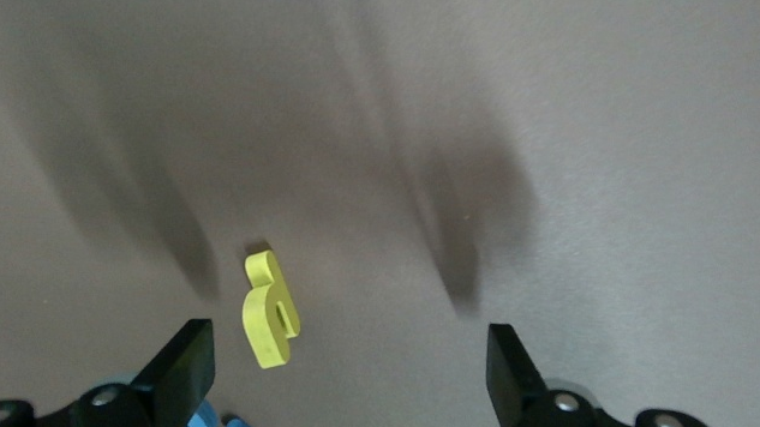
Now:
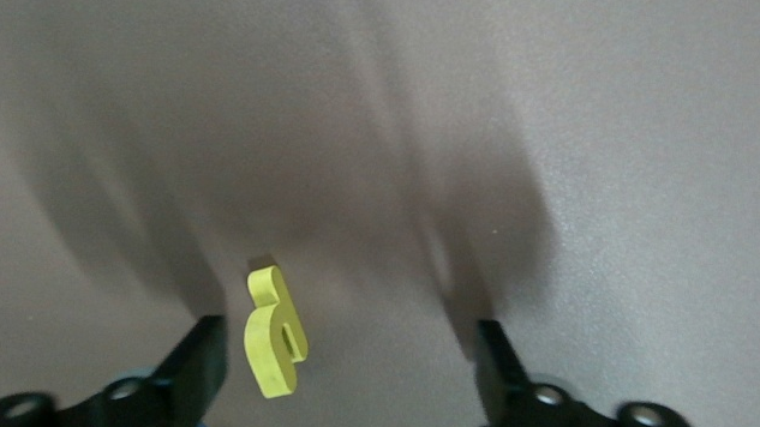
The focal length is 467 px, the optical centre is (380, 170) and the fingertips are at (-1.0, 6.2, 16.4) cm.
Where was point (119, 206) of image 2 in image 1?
[125, 192]
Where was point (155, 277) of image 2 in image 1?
[157, 257]
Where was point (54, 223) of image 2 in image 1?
[65, 206]
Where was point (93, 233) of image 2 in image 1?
[100, 215]
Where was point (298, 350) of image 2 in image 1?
[291, 327]
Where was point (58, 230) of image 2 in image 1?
[68, 212]
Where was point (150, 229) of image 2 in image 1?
[153, 213]
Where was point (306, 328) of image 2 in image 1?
[299, 305]
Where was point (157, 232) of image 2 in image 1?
[160, 215]
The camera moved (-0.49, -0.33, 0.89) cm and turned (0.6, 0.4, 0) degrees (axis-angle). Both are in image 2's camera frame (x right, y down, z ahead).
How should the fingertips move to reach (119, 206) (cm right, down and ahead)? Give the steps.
Match in image 1: (125, 192)
Lens distortion: small, but the shift is too small to rely on once the turn is undone
Depth ≈ 14.6 cm
Right of the camera = (x - centre x) * depth / focal length = (119 - 380) * 14.6 / 467 = -8.2 cm
Down from the camera = (y - centre y) * depth / focal length = (206 - 170) * 14.6 / 467 = 1.1 cm
Offset = (right, down, depth) - fingertips = (-8.2, 1.1, 14.6) - (-1.0, 6.2, 16.4) = (-7.2, -5.1, -1.8) cm
Between the fingers? no
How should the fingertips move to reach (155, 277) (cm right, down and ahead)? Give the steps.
Match in image 1: (157, 257)
Lens distortion: small
With the camera's turn undone = (157, 257) rotated by (-0.6, -0.4, 0) degrees = (153, 262)
Disparity in y = 262 - 277 = -15 px
Pixels from centre = 262 - 170 = 92 px
Depth = (focal length * move down - pixels from centre * move ahead) / disparity = (467 * (-0.33) - 92 * 0.89) / (-15) = (-154.11 - 81.88) / (-15) = -235.99 / (-15) = 15.7 cm
Right of the camera = (x - centre x) * depth / focal length = (155 - 380) * 15.7 / 467 = -7.6 cm
Down from the camera = (y - centre y) * depth / focal length = (277 - 170) * 15.7 / 467 = 3.6 cm
Offset = (right, down, depth) - fingertips = (-7.6, 3.6, 15.7) - (-1.0, 6.2, 16.4) = (-6.6, -2.6, -0.7) cm
Between the fingers? no
